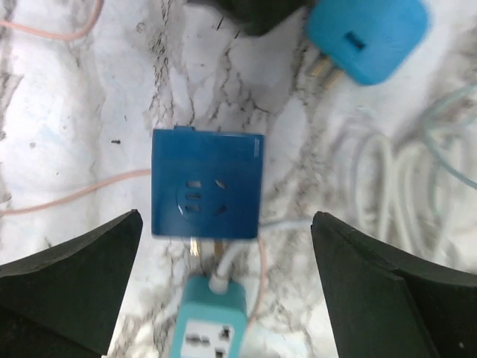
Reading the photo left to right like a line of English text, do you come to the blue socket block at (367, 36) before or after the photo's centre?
After
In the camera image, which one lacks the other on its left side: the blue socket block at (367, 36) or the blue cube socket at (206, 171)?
The blue cube socket
